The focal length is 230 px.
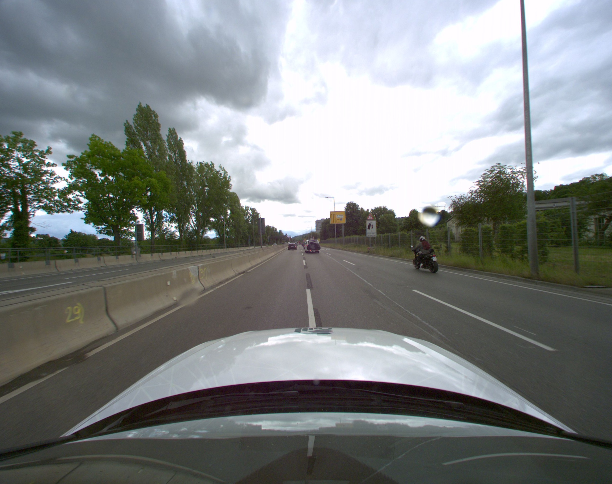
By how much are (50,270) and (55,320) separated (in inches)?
660

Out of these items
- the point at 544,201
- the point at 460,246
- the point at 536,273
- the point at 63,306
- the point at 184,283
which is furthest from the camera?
the point at 544,201

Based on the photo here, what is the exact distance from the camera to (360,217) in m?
74.4

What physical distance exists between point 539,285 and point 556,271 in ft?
2.11

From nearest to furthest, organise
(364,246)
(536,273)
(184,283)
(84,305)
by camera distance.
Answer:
(84,305) < (184,283) < (536,273) < (364,246)

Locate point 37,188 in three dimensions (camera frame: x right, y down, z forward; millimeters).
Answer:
(-21812, -4117, 18313)

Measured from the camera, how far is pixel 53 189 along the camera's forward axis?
18.2 meters

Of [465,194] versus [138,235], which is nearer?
[138,235]

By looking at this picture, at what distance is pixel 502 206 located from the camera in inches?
1310

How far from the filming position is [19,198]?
1837 cm

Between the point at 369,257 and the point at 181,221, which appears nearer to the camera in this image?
the point at 369,257

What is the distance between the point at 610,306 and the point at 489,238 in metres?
8.55

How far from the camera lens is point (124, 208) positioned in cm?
2444

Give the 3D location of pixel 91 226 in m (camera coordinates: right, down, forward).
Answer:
(-22.97, -1.42, 24.02)

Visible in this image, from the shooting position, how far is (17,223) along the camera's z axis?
15.6 m

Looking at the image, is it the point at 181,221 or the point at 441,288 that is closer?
the point at 441,288

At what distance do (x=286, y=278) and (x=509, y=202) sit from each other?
38.3 metres

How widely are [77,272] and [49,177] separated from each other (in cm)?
995

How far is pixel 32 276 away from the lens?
12.7 m

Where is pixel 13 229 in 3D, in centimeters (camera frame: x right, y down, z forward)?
(-2014, -77, 1555)

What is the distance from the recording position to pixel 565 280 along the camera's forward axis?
675 centimetres

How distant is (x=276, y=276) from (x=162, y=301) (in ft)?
17.8

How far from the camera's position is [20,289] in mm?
8747
